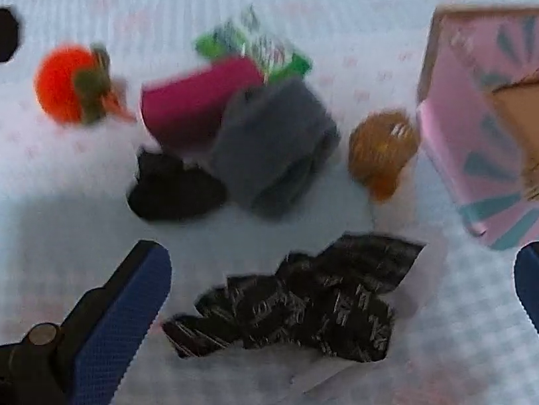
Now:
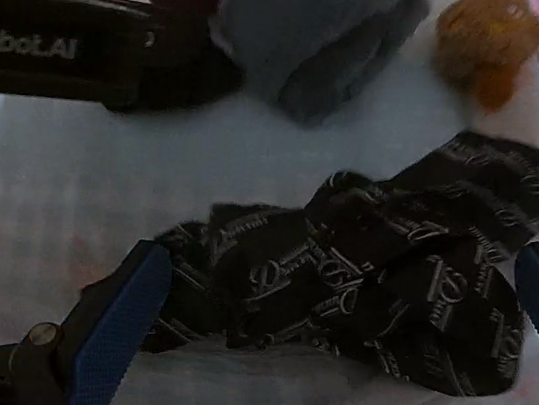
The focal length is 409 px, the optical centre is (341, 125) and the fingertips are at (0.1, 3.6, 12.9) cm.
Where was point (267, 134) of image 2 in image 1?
[248, 229]
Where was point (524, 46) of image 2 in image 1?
[402, 156]
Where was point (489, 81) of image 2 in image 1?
[379, 183]
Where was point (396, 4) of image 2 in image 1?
[316, 146]
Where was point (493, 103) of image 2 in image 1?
[384, 196]
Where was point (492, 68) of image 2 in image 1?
[379, 176]
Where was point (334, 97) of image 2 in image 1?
[285, 206]
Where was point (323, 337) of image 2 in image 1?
[291, 337]
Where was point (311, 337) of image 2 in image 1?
[285, 337]
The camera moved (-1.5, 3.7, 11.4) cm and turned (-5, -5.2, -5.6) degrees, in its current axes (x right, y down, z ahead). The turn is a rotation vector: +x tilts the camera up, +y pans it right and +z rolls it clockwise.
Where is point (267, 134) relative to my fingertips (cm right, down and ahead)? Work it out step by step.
Same point in image 1: (248, 229)
Lens distortion: too large to triangulate
Depth ~ 17.4 cm
Right of the camera = (x - centre x) * depth / focal length = (267 - 341) * 17.4 / 409 = -3.1 cm
Down from the camera = (y - centre y) * depth / focal length = (134 - 125) * 17.4 / 409 = 0.4 cm
From the fingertips = (right, down, depth) - fingertips = (-3.1, 0.4, 17.4) - (0.1, 3.6, 12.9) = (-3.2, -3.2, 4.5) cm
If I closed now, would that point be between the fingertips? no
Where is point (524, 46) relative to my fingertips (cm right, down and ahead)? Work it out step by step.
Same point in image 1: (402, 156)
Lens distortion: too large to triangulate
Depth ~ 17.6 cm
Right of the camera ~ 8.6 cm
Down from the camera ~ -3.7 cm
From the fingertips = (right, down, depth) - fingertips = (8.6, -3.7, 17.6) - (0.1, 3.6, 12.9) = (8.5, -7.3, 4.7) cm
If I closed now, would that point be between the fingertips? no
